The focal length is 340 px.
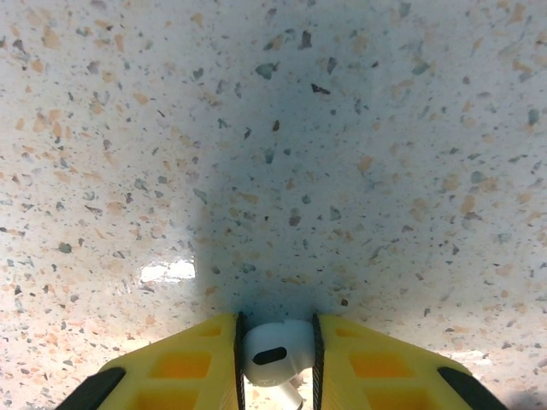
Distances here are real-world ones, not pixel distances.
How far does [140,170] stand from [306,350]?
0.062 m

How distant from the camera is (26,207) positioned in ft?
0.283

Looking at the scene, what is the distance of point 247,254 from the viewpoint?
0.283 ft

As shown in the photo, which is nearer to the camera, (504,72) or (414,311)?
(504,72)

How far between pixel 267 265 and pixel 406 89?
0.172ft

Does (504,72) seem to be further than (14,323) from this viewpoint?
No

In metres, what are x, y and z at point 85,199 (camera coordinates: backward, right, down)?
(-0.084, -0.048, -0.002)

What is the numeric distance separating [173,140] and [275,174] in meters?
0.025

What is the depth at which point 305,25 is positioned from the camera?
6.7cm

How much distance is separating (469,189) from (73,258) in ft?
0.336

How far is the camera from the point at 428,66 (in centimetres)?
6.8

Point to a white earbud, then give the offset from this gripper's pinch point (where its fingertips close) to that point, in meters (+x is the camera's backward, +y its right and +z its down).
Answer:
(273,351), offset (0.008, -0.002, 0.002)

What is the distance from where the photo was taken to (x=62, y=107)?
0.251 ft

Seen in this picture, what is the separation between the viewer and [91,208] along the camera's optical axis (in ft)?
0.279

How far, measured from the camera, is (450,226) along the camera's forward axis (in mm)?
79

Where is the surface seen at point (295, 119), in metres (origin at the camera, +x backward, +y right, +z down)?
(-0.074, 0.005, -0.020)

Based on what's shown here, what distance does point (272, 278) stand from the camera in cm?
8.8
